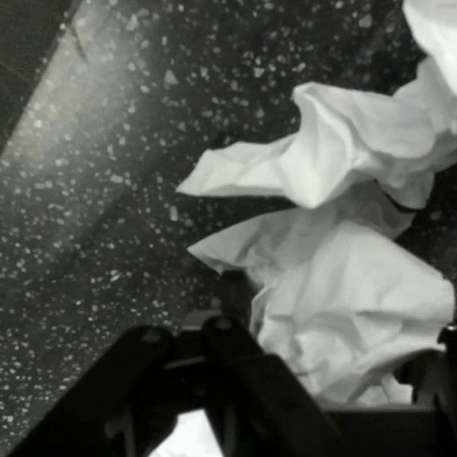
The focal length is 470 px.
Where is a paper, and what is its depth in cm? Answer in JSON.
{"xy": [354, 301], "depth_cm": 11.1}
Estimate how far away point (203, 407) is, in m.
0.122
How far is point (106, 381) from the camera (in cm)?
10.1
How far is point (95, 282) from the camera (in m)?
0.162
